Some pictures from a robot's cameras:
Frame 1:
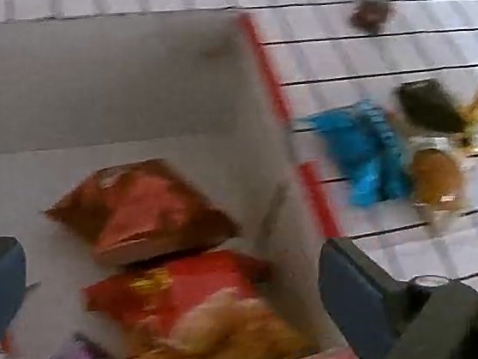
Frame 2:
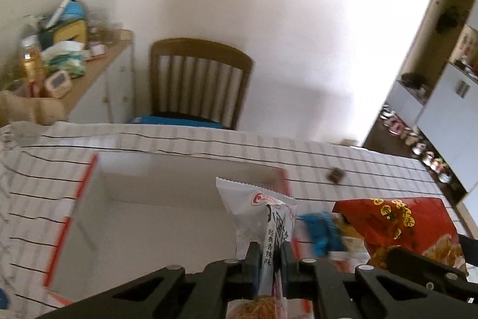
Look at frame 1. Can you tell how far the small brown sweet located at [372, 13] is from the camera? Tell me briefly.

51.0 cm.

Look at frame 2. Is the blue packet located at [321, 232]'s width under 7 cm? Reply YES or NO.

YES

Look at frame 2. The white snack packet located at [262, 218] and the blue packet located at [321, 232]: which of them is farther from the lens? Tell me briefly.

The blue packet.

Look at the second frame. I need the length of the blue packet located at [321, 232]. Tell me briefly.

6.8 cm, roughly.

